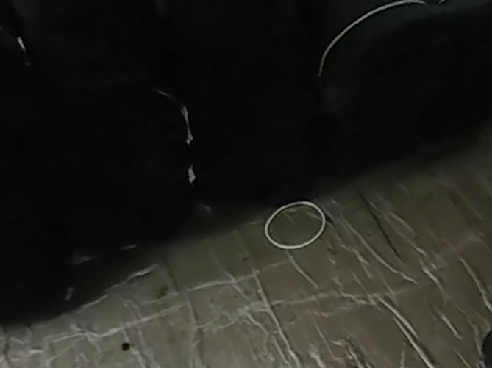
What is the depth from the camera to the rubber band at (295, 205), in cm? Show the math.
Opposite edges: (264, 225), (325, 225)
Real size across the view ≈ 5.7 cm
Size in the image = 325 − 264 = 61 px
Focal length ≈ 520 px
Depth = focal length × real size ÷ size in the image = 520 × 5.7 ÷ 61 = 48.6 cm
